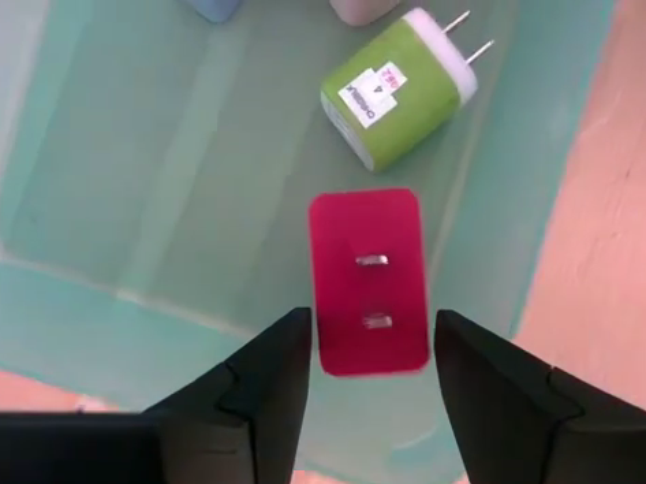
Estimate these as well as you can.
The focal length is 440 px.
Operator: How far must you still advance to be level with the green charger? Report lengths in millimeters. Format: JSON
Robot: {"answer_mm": 39}
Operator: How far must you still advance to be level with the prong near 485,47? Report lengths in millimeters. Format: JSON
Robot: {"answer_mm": 79}
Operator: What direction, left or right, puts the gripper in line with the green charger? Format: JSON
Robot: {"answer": "right"}
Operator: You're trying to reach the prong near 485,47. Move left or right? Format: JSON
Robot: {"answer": "right"}
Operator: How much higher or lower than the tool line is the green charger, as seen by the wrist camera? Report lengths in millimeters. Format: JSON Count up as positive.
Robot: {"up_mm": 57}
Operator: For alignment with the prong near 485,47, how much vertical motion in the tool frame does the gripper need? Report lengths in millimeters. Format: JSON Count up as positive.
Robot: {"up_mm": 70}
